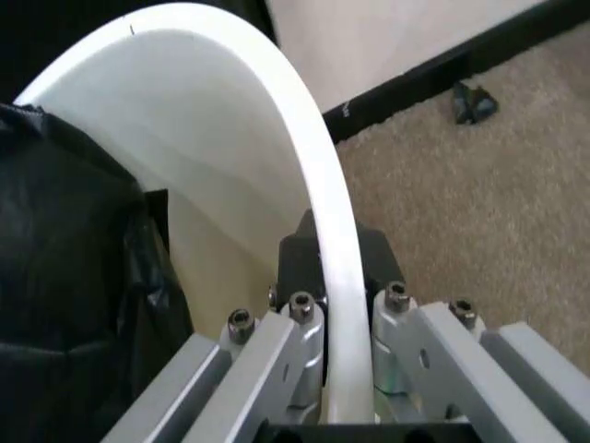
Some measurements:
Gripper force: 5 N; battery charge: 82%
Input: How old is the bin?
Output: The photo can't show how old the bin is.
Input: Give me the range from the camera to point <161, 168>. Give it in centimetres.
Output: 20.0 cm.
Input: The point at pixel <74, 278> or point <327, 83>, which one's closer?
Output: The point at pixel <74, 278>.
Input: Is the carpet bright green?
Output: No, the carpet is beige-brown.
Input: Estimate how far point <442, 233> lies from the point at pixel <74, 278> in the physical scene. Give it in centimetres.
Output: 37.3 cm.
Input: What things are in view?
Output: White bin, black plastic, carpet, small dark scrap, metal gripper
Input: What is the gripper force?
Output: 5 N
